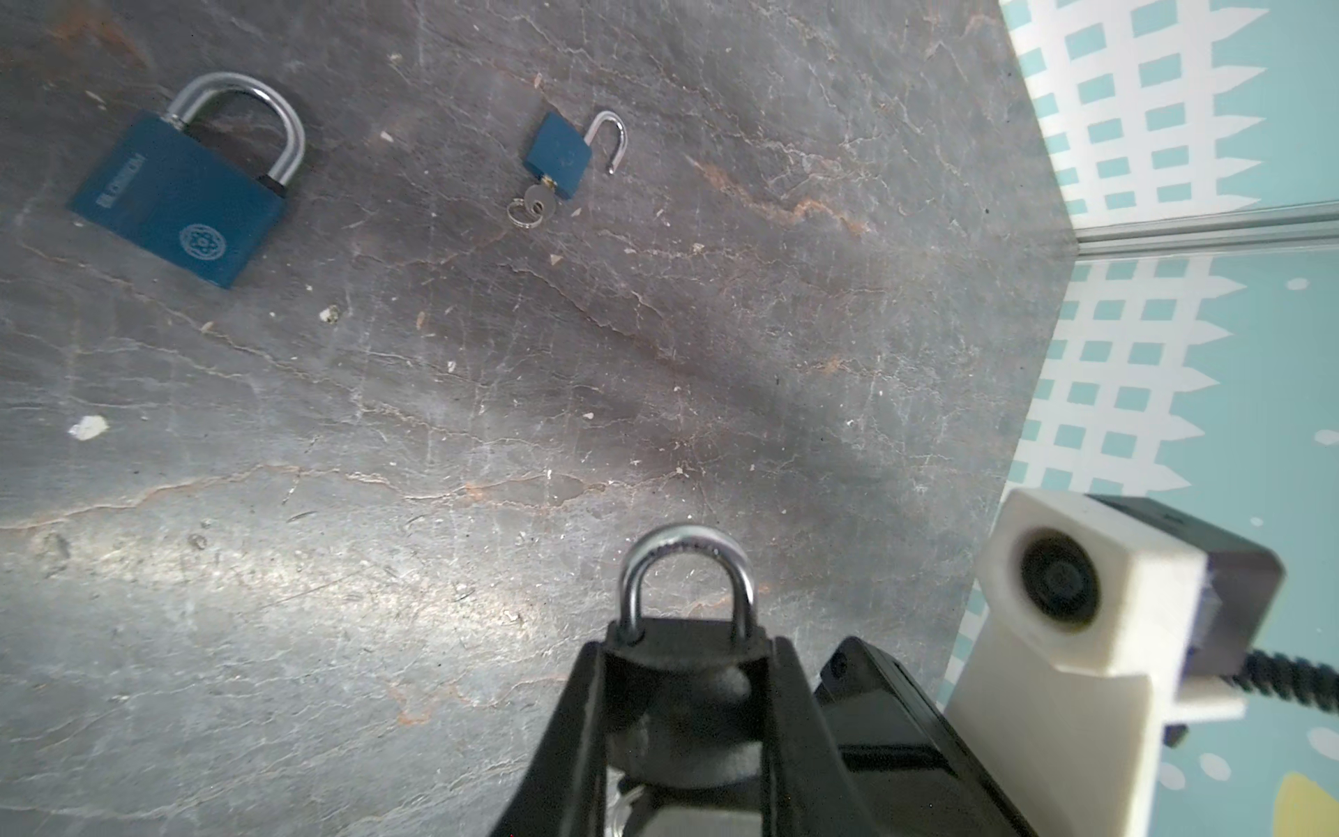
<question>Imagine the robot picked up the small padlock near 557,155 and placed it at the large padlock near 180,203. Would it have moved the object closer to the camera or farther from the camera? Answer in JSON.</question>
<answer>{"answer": "closer"}</answer>
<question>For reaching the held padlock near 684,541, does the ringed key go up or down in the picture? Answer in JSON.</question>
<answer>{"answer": "down"}</answer>
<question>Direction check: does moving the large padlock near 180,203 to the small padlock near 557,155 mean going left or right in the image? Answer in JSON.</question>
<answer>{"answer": "right"}</answer>
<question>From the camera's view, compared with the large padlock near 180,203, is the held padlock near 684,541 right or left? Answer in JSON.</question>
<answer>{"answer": "right"}</answer>
